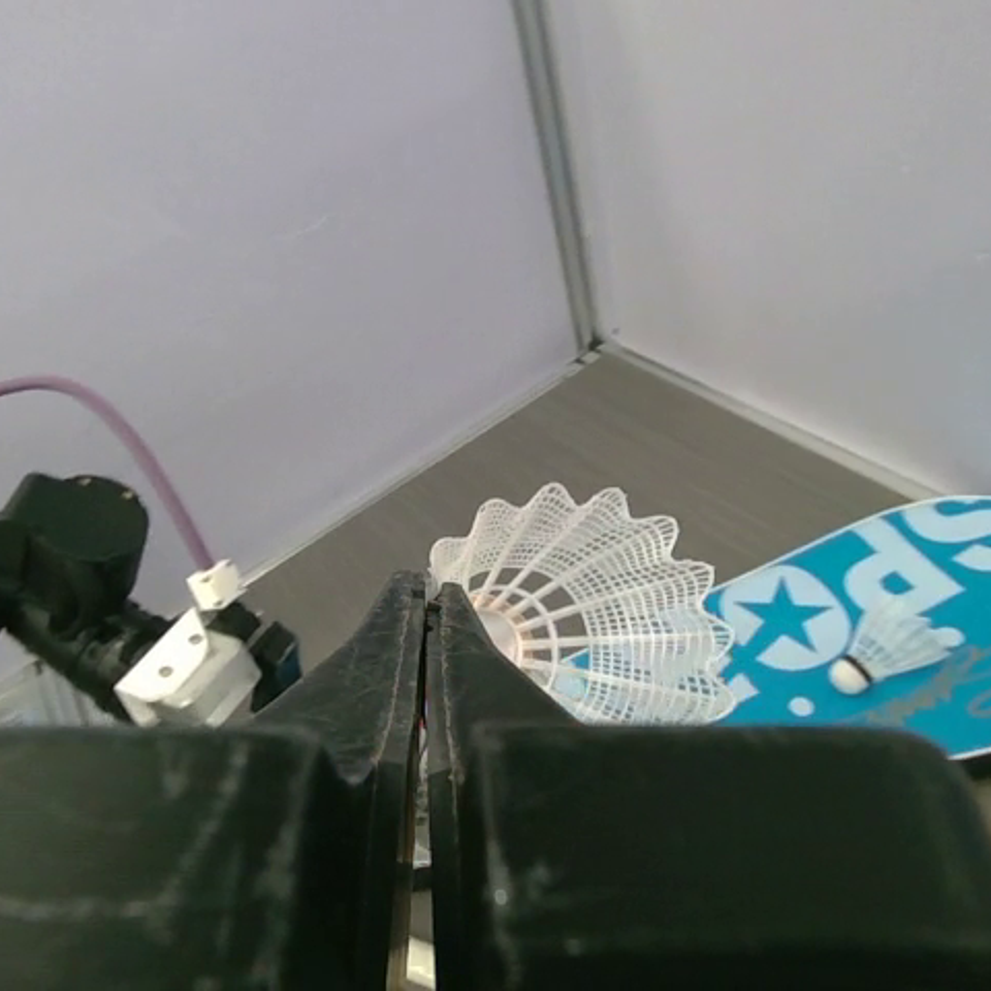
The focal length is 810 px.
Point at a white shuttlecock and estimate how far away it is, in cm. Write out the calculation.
Location: (897, 641)
Edges: (839, 658), (929, 623)
Size in pixels = √((929 − 839)² + (658 − 623)²) = 97 px
Actual size ≈ 7.0 cm
Depth = focal length × actual size / size in pixels = 810 × 7.0 / 97 = 58.5 cm
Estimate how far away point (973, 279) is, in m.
0.623
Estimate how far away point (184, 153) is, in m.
0.745
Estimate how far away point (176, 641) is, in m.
0.376
